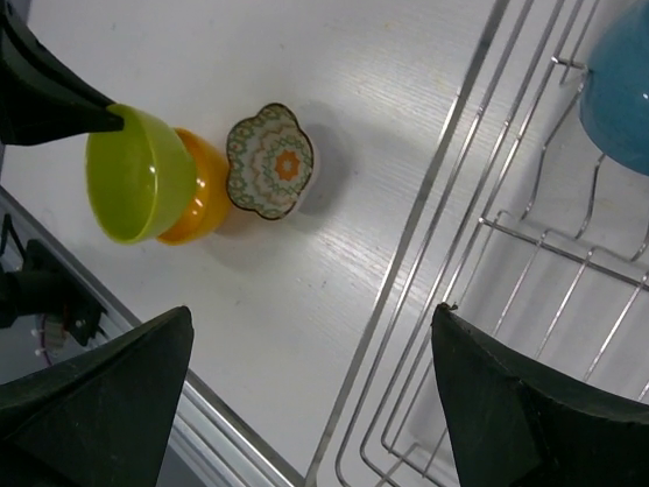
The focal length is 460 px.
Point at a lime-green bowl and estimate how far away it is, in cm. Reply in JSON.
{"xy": [139, 166], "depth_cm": 40.4}
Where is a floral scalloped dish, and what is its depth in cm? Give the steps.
Position in the image: (268, 150)
Endpoints: (269, 105), (272, 219)
Span in pixels = √((272 − 269)² + (219 − 105)²) = 114 px
Actual span ≈ 9.8 cm
Distance from the camera = focal length × actual span ÷ span in pixels = 460 × 9.8 ÷ 114 = 39.5 cm
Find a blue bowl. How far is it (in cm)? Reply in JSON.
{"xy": [636, 90], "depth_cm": 20.2}
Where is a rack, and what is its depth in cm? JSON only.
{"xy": [558, 247], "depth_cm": 30.7}
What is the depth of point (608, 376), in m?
0.294
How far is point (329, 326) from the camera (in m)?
0.414
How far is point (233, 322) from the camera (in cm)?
48.0
